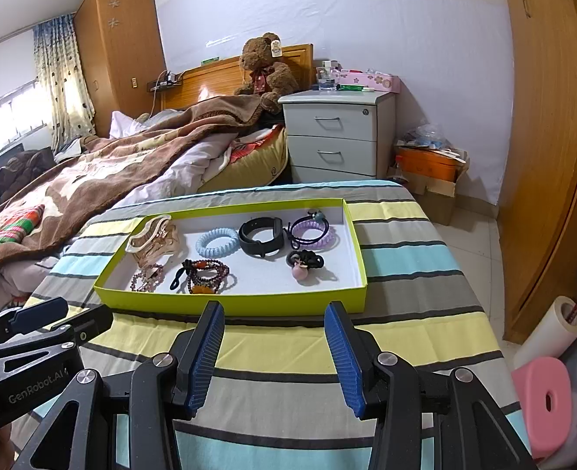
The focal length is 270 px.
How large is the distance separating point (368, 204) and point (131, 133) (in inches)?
69.23

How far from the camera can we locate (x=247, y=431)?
14.5 centimetres

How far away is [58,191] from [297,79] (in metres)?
1.28

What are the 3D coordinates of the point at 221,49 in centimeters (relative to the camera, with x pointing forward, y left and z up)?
(152.6, 44.8, 131.4)

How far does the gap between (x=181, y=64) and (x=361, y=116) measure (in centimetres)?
175.7

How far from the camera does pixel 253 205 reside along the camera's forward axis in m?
0.34

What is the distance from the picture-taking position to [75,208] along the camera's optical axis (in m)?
0.60

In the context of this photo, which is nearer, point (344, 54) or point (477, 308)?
point (477, 308)

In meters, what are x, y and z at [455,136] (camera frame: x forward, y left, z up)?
(1.084, -0.842, 0.494)

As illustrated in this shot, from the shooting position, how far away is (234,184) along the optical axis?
0.96m

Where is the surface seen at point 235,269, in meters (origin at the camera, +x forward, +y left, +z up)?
(0.283, 0.057, -0.037)

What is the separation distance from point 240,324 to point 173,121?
4.465 ft

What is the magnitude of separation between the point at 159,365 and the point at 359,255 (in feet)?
0.66

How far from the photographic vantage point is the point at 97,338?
0.21m

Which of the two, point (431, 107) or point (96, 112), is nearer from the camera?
point (431, 107)

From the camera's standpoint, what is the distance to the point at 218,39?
1491 mm

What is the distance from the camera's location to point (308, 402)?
161 millimetres

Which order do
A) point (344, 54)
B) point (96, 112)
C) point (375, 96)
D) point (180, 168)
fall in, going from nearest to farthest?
point (180, 168), point (375, 96), point (344, 54), point (96, 112)

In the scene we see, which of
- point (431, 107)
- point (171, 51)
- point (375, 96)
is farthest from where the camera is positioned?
point (171, 51)

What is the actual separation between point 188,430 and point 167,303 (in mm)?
119

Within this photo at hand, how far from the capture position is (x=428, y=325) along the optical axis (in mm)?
200

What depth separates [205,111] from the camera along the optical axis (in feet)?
3.69

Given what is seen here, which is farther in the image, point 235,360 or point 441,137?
point 441,137
